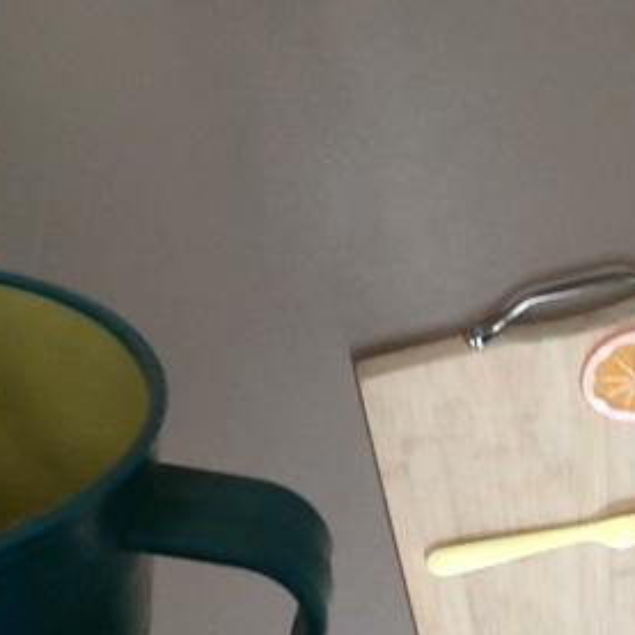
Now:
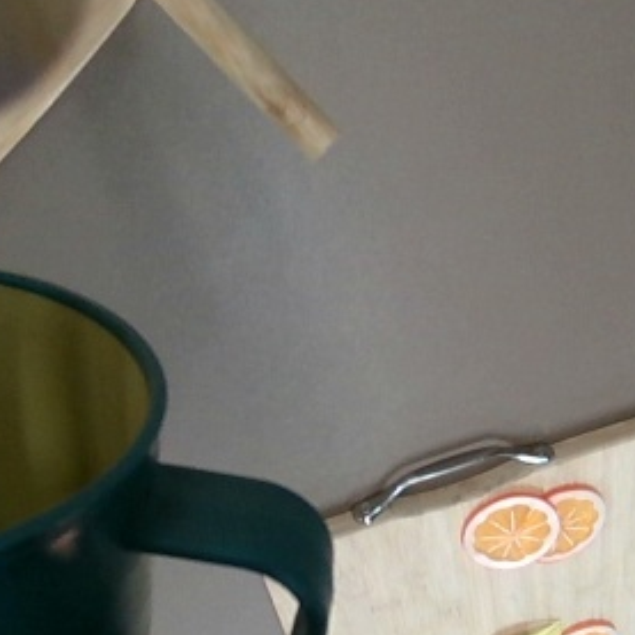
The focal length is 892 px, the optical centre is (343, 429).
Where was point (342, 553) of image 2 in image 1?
[449, 380]
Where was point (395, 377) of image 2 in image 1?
[524, 173]
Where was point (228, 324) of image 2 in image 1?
[349, 84]
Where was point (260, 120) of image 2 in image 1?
out of view
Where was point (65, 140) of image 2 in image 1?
out of view
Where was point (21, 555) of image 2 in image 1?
on the gripper
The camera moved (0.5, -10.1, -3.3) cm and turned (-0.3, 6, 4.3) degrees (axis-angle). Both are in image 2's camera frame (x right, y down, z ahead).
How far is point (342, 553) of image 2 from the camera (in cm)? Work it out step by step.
Match in image 1: (449, 380)
Lens distortion: small
Corrected for the turn = (449, 380) rotated by (0.3, -6, -4.3) degrees = (351, 371)
Parallax in y = 371 - 553 = -182 px
Pixels from centre = 371 - 429 = -58 px
Depth = (focal length * move down - pixels from centre * move ahead) / parallax = (892 * (-10.1) - (-58) * (-3.3)) / (-182) = (-9009.2 - 191.4) / (-182) = -9200.6 / (-182) = 50.6 cm
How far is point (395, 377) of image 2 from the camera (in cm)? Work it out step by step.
Match in image 1: (524, 173)
Lens distortion: small
Corrected for the turn = (524, 173) rotated by (0.3, -6, -4.3) degrees = (409, 162)
Parallax in y = 162 - 377 = -215 px
Pixels from centre = 162 - 429 = -267 px
Depth = (focal length * move down - pixels from centre * move ahead) / parallax = (892 * (-10.1) - (-267) * (-3.3)) / (-215) = (-9009.2 - 881.1) / (-215) = -9890.3 / (-215) = 46.0 cm
